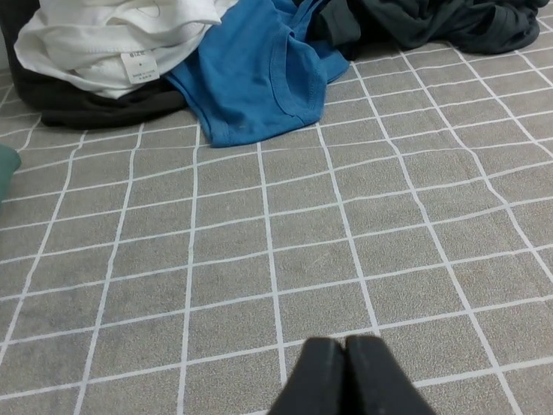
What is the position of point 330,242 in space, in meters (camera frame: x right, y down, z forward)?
(0.033, 0.021, 0.411)

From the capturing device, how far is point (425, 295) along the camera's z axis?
1.175 feet

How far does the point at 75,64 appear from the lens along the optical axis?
0.58 meters

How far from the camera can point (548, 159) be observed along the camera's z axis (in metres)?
0.45

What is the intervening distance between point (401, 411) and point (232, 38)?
543 millimetres

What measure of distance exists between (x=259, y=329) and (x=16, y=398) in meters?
0.12

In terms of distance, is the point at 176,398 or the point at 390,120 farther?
the point at 390,120

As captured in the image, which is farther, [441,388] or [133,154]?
[133,154]

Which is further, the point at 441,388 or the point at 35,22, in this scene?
the point at 35,22

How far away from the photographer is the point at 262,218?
44.6 centimetres

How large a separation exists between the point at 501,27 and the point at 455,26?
4.8 centimetres

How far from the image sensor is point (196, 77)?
1.920ft

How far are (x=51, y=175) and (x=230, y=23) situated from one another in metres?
0.20

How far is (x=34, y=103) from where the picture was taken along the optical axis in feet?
2.06

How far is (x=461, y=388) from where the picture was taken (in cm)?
30.3

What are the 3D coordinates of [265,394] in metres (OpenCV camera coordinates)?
(-0.005, 0.088, 0.320)

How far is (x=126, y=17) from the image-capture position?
1.883ft

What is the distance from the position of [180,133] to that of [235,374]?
0.28m

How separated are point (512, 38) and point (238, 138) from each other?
0.900 feet

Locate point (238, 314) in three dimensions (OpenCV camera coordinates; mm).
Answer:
(-20, 58, 371)

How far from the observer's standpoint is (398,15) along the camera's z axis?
61.9 centimetres

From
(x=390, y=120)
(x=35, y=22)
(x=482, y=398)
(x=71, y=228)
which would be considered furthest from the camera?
(x=35, y=22)

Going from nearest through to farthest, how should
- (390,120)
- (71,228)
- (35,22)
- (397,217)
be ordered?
(397,217), (71,228), (390,120), (35,22)
